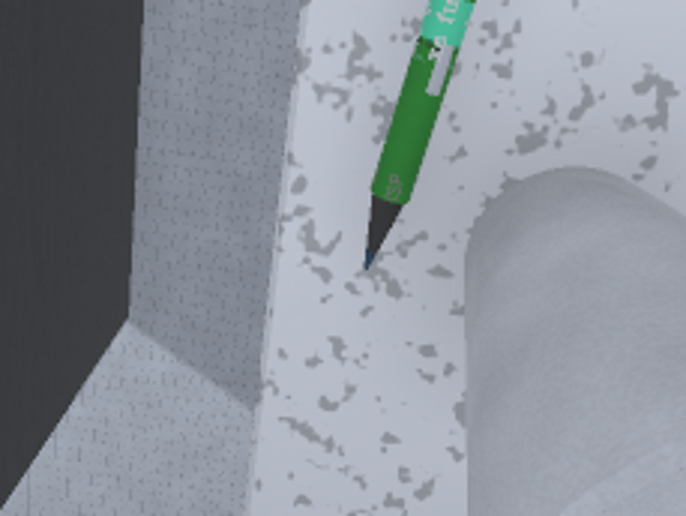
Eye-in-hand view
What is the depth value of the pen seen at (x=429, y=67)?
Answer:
158 mm
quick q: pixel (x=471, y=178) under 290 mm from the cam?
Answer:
yes
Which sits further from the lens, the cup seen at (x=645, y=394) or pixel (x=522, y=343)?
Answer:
pixel (x=522, y=343)
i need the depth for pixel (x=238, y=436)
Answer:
1384 mm
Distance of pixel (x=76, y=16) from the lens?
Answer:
830 mm
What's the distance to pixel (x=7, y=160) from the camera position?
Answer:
730 mm
